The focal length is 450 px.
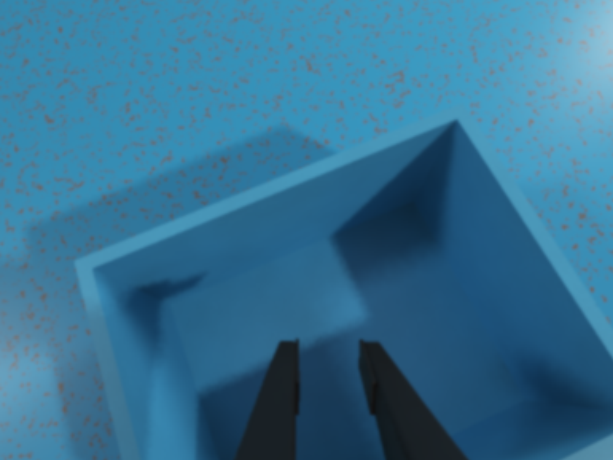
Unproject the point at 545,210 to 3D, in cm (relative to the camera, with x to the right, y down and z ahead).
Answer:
(12.4, -1.0, 23.7)

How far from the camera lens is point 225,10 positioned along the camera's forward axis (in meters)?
0.284

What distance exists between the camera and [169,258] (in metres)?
0.168

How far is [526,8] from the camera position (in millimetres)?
276

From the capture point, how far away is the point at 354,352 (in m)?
0.216

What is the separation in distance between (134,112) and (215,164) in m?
0.063

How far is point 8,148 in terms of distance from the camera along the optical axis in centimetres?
25.9

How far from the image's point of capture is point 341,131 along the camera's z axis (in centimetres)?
25.5

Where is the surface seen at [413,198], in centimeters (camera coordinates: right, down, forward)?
(5.5, -1.7, 23.2)

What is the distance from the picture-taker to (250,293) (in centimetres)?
22.6

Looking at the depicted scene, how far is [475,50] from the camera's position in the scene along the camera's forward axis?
0.268 metres

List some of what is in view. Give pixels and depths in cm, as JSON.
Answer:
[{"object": "bin", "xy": [341, 276], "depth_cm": 22.7}]
